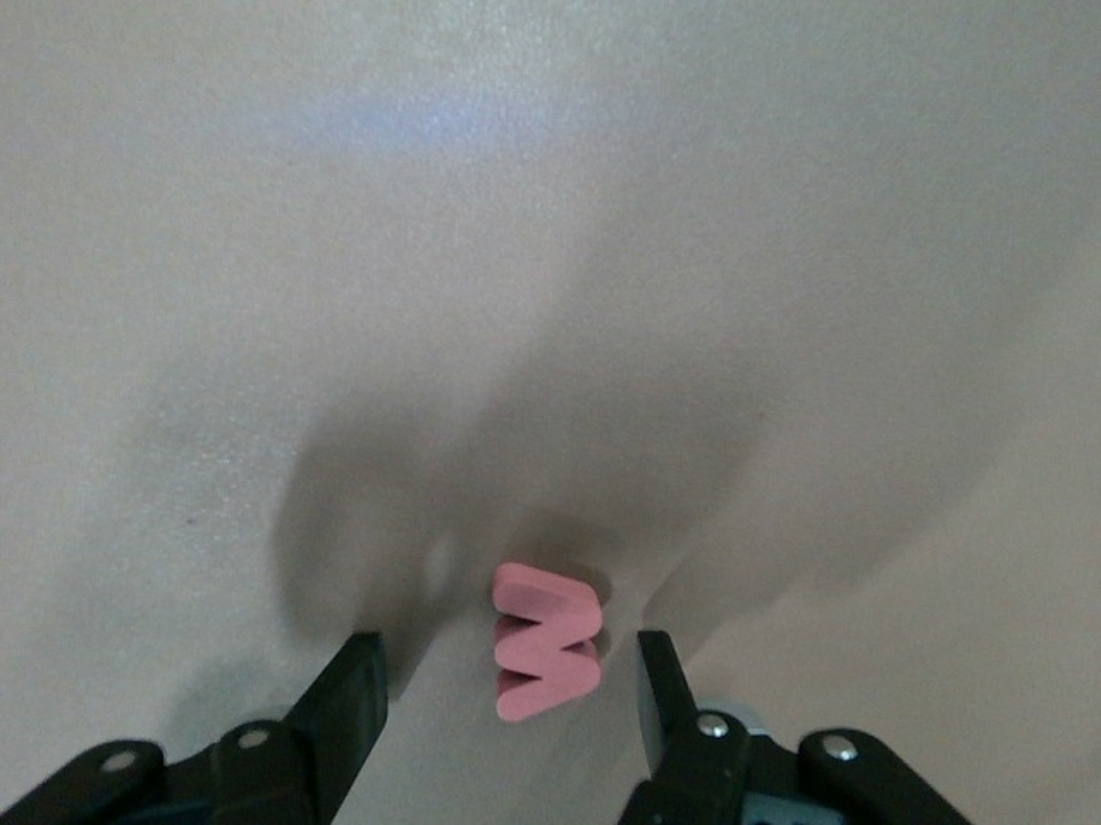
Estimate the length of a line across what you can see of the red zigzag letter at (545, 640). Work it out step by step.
True span ≈ 2.0 cm
Edges: (495, 642), (588, 639)
Span in the image = sqrt((588 - 495)^2 + (642 - 639)^2) = 93 px
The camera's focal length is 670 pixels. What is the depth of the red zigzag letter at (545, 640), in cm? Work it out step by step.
Distance = focal length * true span / span in the image = 670 * 2.0 / 93 = 14.4 cm
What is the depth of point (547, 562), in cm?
14.9
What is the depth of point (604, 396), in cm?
14.1
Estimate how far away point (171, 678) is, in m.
0.147
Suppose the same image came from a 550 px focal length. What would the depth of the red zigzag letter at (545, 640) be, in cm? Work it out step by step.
Distance = focal length * true span / span in the image = 550 * 2.0 / 93 = 11.8 cm
